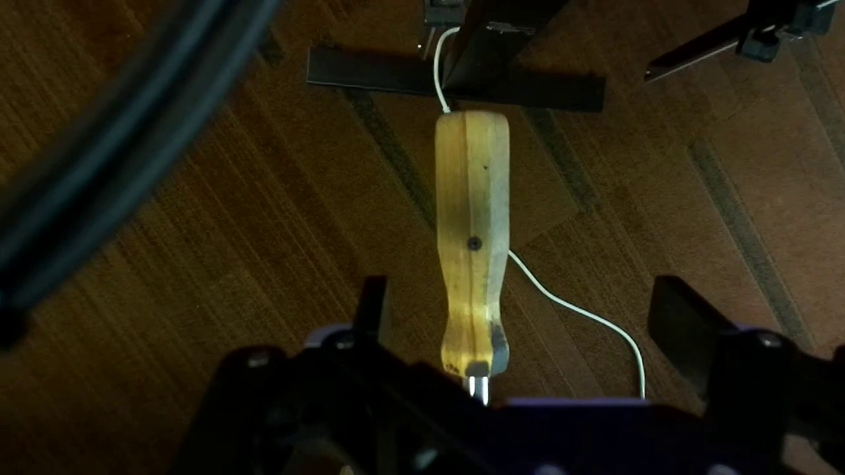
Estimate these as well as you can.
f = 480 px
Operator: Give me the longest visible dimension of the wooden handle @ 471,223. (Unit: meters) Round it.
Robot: around 0.13 meters
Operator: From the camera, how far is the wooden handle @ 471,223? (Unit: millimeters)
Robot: around 225 millimeters
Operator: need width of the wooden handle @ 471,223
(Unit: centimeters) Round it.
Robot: around 3 centimeters
